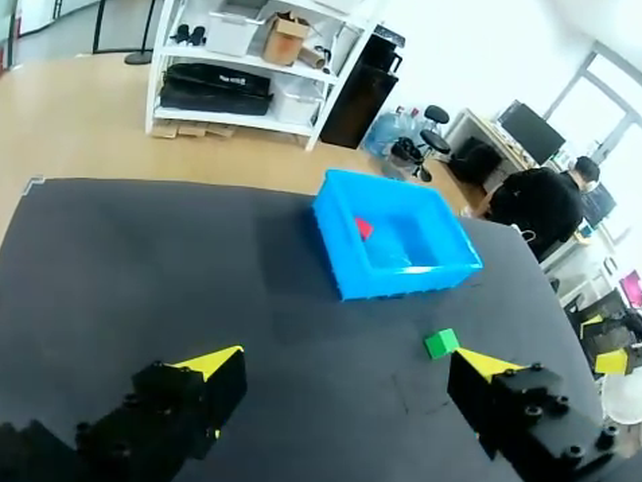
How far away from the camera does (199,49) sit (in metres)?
1.137

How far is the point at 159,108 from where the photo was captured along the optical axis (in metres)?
1.370

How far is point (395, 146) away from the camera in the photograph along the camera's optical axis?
6.583 ft

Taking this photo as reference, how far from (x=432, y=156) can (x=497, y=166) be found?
2.481 ft

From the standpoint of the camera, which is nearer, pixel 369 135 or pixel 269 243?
pixel 269 243

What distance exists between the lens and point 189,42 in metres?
1.155

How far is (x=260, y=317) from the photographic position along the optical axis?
11.10 inches

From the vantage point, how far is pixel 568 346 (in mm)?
484

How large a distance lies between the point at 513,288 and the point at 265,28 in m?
1.704

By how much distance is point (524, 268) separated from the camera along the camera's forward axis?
0.607 meters

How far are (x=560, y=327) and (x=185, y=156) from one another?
1.805 meters

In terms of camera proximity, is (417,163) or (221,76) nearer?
(221,76)

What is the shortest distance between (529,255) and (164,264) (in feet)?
2.921

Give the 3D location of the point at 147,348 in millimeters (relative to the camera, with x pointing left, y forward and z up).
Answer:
(161, 211, -95)

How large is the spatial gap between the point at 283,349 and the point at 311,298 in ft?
0.243

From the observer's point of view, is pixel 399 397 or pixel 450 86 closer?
pixel 399 397

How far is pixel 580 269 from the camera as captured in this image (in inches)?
77.75

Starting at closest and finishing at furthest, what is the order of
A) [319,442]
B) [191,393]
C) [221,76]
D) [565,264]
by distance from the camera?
1. [191,393]
2. [319,442]
3. [221,76]
4. [565,264]

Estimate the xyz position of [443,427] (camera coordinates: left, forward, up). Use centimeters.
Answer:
(-14.3, 26.4, -22.6)

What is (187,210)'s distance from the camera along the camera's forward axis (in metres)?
0.327

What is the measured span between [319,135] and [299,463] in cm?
208.9

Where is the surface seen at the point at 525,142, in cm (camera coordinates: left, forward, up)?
(-180.9, 194.4, 91.6)

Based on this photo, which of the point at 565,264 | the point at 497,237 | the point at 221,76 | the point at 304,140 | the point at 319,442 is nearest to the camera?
the point at 319,442
